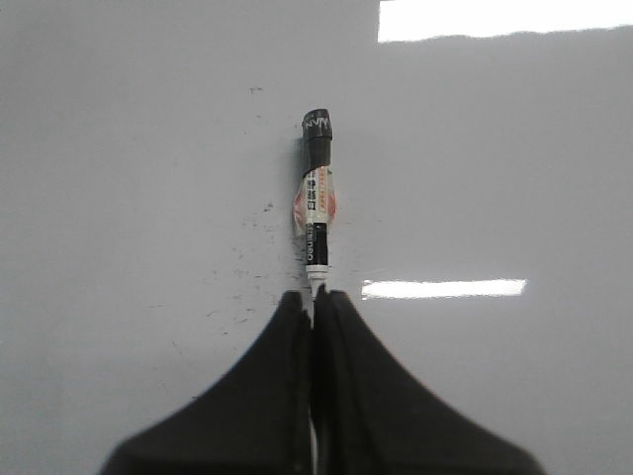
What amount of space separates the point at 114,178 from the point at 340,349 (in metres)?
0.306

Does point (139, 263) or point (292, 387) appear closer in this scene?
point (292, 387)

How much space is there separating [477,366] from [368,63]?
0.229 meters

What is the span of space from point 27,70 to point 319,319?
0.366 metres

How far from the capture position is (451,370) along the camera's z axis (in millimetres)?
320

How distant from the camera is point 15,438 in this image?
0.315 metres

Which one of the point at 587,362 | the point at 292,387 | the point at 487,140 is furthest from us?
the point at 487,140

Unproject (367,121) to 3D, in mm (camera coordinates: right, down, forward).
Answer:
(37, -70, 358)

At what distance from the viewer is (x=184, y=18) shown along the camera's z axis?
37.9 centimetres

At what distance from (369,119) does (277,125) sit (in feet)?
0.224

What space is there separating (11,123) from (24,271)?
112 mm

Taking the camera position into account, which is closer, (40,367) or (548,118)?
(40,367)

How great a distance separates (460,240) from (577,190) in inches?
3.55

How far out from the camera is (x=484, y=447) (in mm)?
61

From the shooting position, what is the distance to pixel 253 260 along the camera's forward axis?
1.107ft

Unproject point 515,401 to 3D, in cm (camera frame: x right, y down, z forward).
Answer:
(12.8, 12.0, 31.5)

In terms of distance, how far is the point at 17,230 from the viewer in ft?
1.135

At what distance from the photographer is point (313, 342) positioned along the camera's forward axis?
0.373ft

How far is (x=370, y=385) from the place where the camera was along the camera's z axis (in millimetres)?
77

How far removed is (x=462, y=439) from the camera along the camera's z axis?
0.062m

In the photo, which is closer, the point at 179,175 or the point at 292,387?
the point at 292,387

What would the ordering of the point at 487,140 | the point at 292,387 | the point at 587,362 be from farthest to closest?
the point at 487,140, the point at 587,362, the point at 292,387

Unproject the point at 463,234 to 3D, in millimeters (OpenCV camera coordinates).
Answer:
(102, 13, 339)
